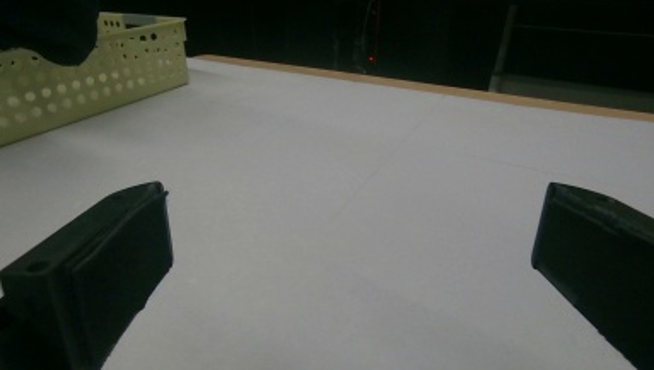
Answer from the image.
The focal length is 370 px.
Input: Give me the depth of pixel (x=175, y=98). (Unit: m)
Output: About 0.46m.
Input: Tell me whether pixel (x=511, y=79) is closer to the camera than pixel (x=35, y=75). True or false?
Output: False.
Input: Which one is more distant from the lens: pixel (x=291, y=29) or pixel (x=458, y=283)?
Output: Pixel (x=291, y=29).
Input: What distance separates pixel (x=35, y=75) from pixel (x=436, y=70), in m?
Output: About 1.60m.
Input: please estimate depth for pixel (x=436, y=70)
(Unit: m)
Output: About 1.69m.
